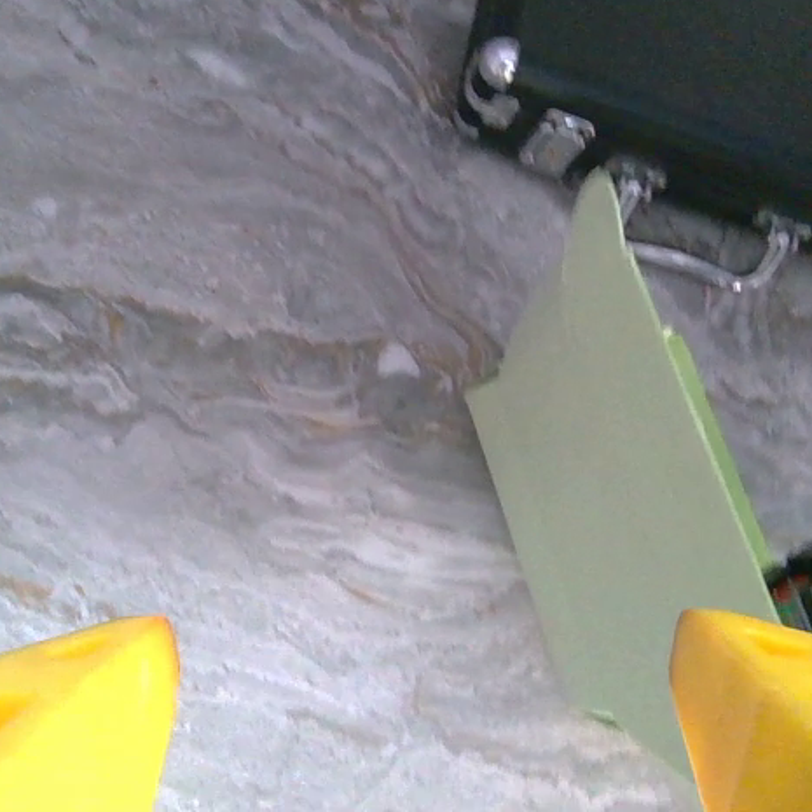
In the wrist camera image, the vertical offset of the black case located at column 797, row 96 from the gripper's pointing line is 5.9 centimeters up.
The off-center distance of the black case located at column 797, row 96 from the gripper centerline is 20.0 centimeters right.
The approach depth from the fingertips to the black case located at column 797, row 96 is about 32.8 centimeters.
